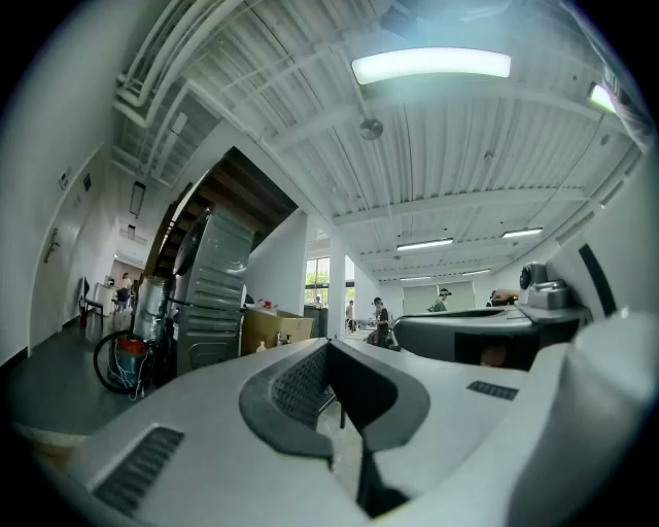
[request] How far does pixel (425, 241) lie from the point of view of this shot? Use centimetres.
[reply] Estimated at 296 centimetres.
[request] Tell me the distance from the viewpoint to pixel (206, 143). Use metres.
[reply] I'd estimate 1.09 metres.
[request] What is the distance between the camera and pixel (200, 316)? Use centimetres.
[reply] Estimated at 90 centimetres.
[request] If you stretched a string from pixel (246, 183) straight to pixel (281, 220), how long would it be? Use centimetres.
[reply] The distance is about 78 centimetres.
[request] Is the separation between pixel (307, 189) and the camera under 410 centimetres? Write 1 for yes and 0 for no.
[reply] 1
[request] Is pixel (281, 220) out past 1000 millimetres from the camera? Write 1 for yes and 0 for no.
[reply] 1
